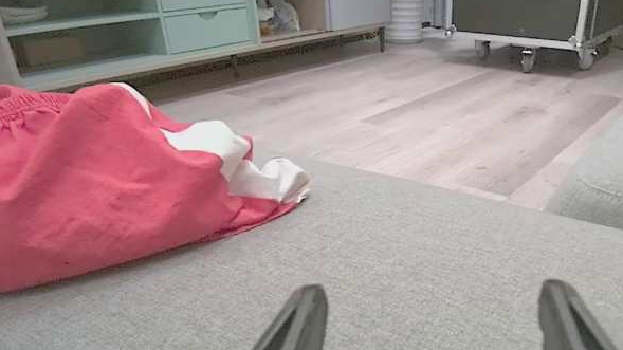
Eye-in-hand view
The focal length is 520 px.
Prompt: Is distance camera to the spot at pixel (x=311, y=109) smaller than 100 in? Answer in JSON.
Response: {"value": true}

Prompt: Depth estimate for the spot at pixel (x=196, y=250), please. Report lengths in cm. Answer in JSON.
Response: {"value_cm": 36.6}

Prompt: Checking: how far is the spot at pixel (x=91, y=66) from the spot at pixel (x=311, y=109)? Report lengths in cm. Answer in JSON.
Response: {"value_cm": 78.3}

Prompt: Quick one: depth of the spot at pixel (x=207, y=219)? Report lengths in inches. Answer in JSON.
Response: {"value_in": 14.4}

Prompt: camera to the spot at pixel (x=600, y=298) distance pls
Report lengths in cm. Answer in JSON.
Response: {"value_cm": 26.4}

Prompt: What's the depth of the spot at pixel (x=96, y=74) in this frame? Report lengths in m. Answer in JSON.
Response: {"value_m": 2.040}

